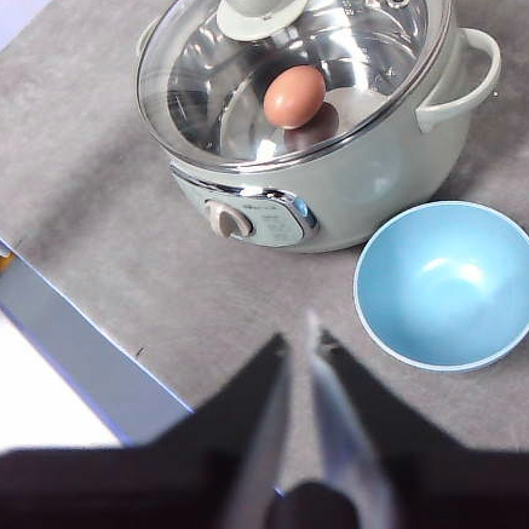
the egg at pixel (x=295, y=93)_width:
0.06 metres
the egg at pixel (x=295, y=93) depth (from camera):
0.44 metres
